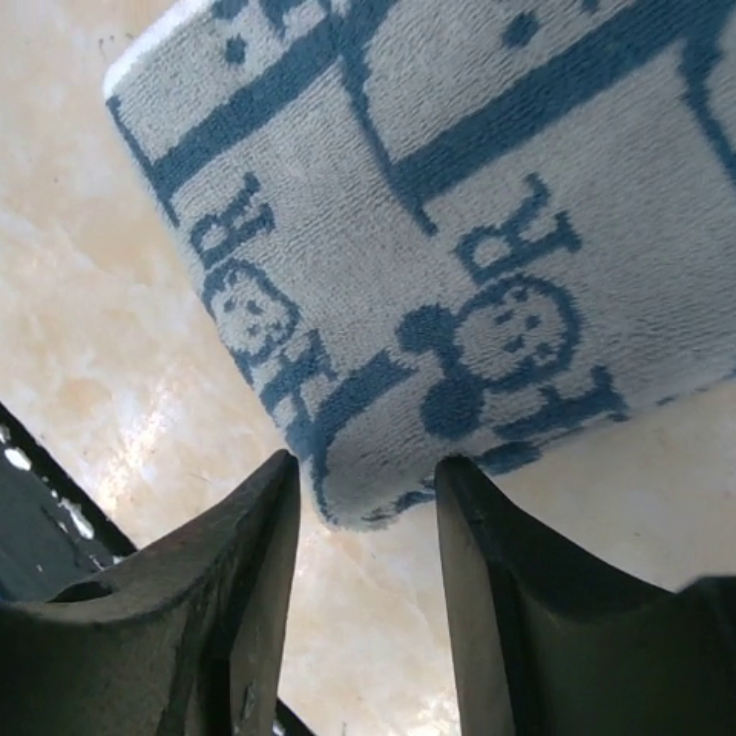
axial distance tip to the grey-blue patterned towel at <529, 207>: 3.2 centimeters.
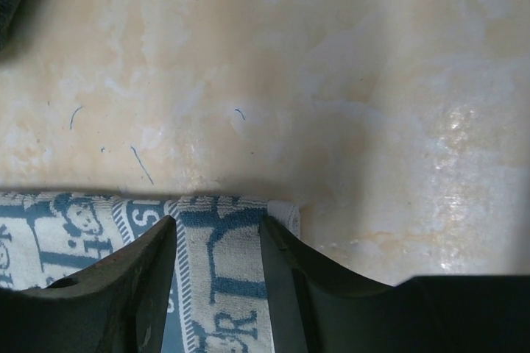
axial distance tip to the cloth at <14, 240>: 3.6 centimeters.
